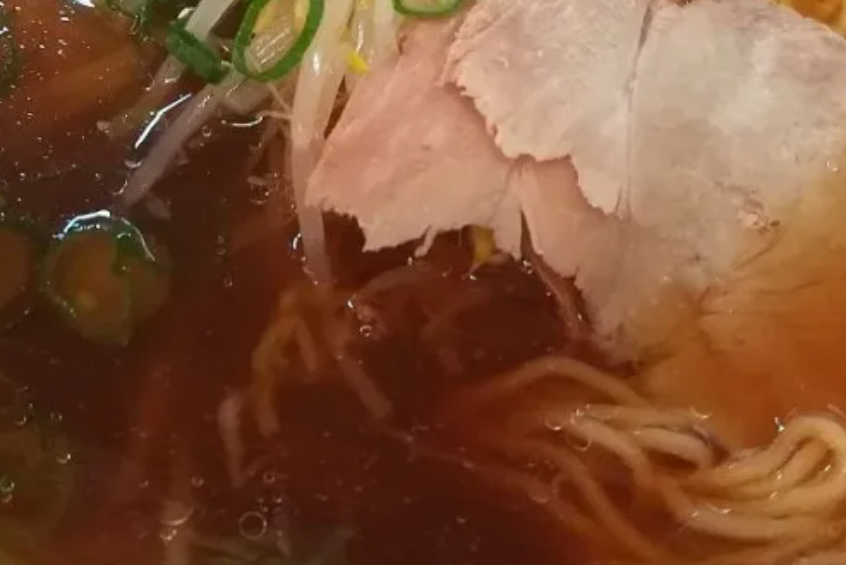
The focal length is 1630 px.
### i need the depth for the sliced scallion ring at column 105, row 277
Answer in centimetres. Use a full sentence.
The camera depth at the sliced scallion ring at column 105, row 277 is 20.0 cm.

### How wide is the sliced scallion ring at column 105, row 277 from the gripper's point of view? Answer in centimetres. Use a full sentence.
Side to side, the width of the sliced scallion ring at column 105, row 277 is about 1.5 cm.

